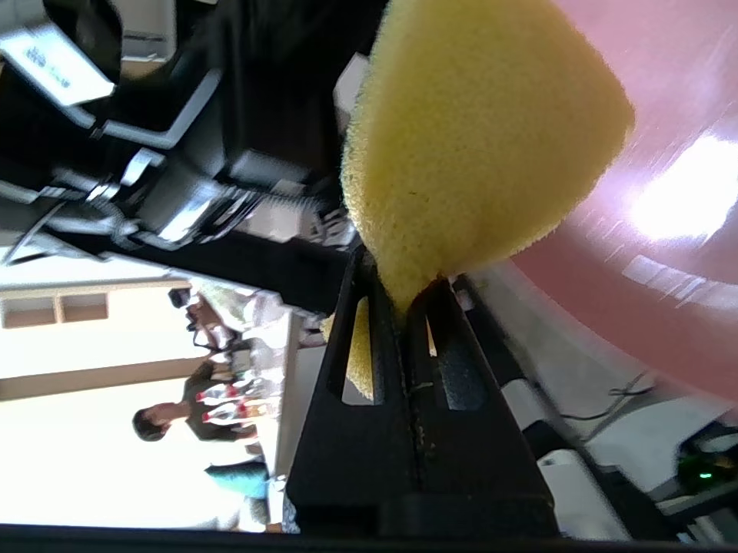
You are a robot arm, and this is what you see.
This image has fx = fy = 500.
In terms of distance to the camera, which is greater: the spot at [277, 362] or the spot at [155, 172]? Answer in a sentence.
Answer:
Between the spot at [277, 362] and the spot at [155, 172], the object deeper in the scene is the spot at [277, 362].
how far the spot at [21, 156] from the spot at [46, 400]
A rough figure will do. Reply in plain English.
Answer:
Straight-line distance, the spot at [21, 156] to the spot at [46, 400]: 3.8 metres.
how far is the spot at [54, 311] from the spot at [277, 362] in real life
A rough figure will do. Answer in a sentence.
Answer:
The distance separating the spot at [277, 362] and the spot at [54, 311] is roughly 4.4 metres.
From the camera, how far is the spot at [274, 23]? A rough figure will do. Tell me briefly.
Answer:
The scene depth at the spot at [274, 23] is 0.2 metres.
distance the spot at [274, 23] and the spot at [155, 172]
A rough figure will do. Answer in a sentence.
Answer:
The distance separating the spot at [274, 23] and the spot at [155, 172] is roughly 0.1 metres.
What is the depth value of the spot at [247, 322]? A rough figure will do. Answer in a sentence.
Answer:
From the look of it, the spot at [247, 322] is 1.8 metres from the camera.
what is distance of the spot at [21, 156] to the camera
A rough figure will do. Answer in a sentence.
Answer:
The camera sees the spot at [21, 156] at a depth of 0.2 metres.
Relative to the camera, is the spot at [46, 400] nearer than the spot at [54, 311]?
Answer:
yes
